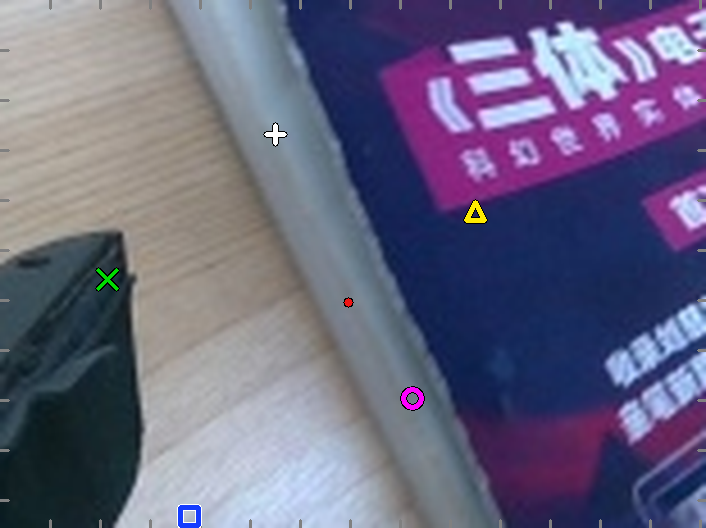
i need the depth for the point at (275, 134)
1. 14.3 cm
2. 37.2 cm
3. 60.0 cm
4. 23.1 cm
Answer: 1. 14.3 cm
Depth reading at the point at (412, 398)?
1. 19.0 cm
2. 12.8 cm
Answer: 2. 12.8 cm
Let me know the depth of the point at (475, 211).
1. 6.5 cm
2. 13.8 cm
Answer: 2. 13.8 cm
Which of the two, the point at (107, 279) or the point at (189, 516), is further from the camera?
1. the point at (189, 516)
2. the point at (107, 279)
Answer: 1. the point at (189, 516)
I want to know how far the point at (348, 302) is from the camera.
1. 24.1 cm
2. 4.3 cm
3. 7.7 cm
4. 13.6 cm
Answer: 4. 13.6 cm
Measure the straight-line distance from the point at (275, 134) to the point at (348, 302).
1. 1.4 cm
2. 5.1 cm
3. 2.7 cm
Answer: 3. 2.7 cm
